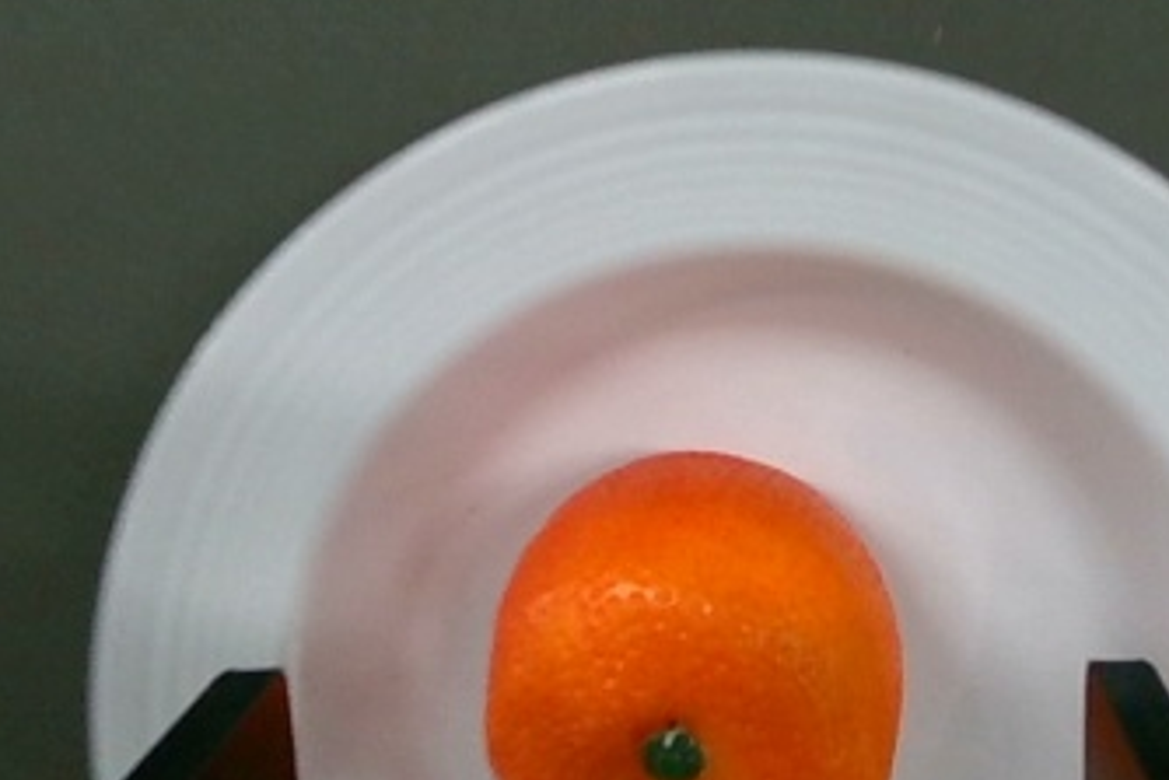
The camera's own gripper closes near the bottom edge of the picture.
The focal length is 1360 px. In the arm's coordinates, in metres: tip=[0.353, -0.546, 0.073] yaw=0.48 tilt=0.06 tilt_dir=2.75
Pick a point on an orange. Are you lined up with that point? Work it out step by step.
Orange: pixel (694, 648)
Where the gripper would land: (712, 684)
Offset right in the image ≈ -0.002 m
Offset up in the image ≈ 0.005 m
Image right, in the arm's axes = (cos(yaw), sin(yaw)) = (cos(0.48), sin(0.48)) = (0.887, 0.462)
Image up, in the arm's axes = (-sin(yaw), cos(yaw)) = (-0.462, 0.887)
Move = offset right * image right + offset up * image up = -0.002 * (0.887, 0.462) + 0.005 * (-0.462, 0.887) = (-0.004, 0.004) m
Goal = tip + move = (0.353, -0.546) + (-0.004, 0.004) = (0.349, -0.542) m
Length of the move = sqrt((-0.004)^2 + 0.004^2) = 0.006 m
Lined up (within 0.02 m)? 0.006 < 0.02, so yes
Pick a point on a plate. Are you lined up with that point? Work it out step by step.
Plate: pixel (866, 278)
Where the gripper would land: (712, 684)
Offset right in the image ≈ 0.023 m
Offset up in the image ≈ 0.053 m
Image right, in the arm's axes = (cos(yaw), sin(yaw)) = (cos(0.48), sin(0.48)) = (0.887, 0.462)
Image up, in the arm's axes = (-sin(yaw), cos(yaw)) = (-0.462, 0.887)
Move = offset right * image right + offset up * image up = 0.023 * (0.887, 0.462) + 0.053 * (-0.462, 0.887) = (-0.004, 0.058) m
Goal = tip + move = (0.353, -0.546) + (-0.004, 0.058) = (0.349, -0.488) m
Length of the move = sqrt((-0.004)^2 + 0.058^2) = 0.058 m
Lined up (within 0.02 m)? 0.058 >= 0.02, so no
